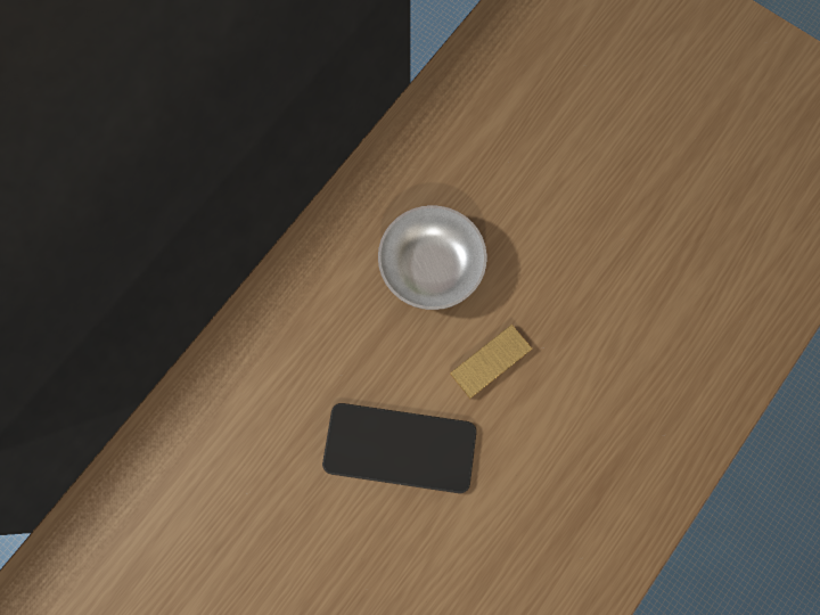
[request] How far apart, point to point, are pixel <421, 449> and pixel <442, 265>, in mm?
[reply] 199
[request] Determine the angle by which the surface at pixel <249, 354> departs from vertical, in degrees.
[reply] 90
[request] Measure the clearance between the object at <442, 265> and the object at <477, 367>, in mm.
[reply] 52
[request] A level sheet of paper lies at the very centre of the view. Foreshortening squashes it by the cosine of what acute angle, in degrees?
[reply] 14
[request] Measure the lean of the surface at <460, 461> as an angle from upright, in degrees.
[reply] 90
